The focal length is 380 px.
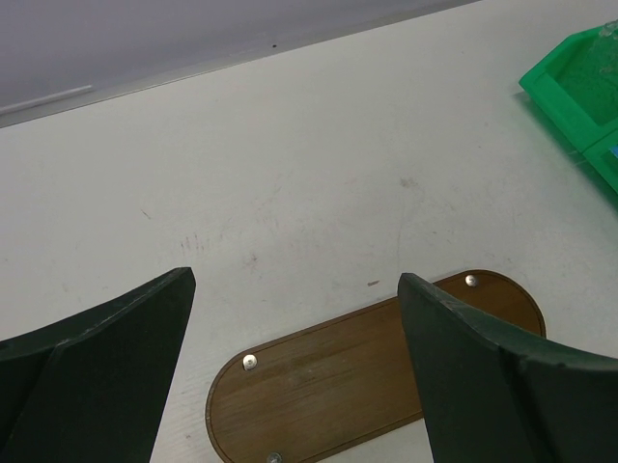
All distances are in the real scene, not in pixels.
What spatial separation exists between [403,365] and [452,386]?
0.250m

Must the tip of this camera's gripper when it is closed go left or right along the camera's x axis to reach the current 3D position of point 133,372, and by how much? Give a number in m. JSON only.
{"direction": "left", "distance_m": 0.042}

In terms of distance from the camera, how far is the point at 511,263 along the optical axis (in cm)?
39.3

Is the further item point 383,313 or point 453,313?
point 383,313

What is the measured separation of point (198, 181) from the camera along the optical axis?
437mm

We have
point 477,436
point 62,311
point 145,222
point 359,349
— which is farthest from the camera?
point 145,222

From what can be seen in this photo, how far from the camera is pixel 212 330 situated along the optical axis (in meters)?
0.363

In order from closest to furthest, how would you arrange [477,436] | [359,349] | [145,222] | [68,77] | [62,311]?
[477,436] < [359,349] < [62,311] < [145,222] < [68,77]

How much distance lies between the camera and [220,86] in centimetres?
50.2

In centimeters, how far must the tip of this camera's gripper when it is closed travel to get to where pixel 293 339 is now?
19.9

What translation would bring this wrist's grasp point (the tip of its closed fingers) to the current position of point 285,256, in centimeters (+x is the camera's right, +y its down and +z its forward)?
(-1.8, 0.4, 24.7)

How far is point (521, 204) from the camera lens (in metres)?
0.424

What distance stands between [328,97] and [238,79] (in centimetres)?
12.4

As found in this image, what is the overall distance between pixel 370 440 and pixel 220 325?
169 mm

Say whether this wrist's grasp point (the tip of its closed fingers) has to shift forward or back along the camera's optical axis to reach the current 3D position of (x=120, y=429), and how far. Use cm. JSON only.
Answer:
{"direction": "back", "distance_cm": 5.5}

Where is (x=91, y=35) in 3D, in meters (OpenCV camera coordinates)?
(-0.261, -0.243, 0.453)

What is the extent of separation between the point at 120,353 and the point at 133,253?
33.2 centimetres

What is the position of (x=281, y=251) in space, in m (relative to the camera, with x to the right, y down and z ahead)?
(-0.027, 0.016, 0.399)

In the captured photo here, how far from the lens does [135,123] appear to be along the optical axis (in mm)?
474

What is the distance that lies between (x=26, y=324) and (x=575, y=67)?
0.676 m

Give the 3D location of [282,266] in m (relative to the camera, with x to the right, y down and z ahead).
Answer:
(-0.025, 0.032, 0.391)

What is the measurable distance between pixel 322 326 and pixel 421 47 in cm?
42.7

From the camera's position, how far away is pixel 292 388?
31.7cm

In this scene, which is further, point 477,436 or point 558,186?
point 558,186

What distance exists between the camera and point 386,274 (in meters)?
0.388

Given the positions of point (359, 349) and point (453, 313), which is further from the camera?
point (359, 349)

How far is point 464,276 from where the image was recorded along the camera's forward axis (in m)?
0.359
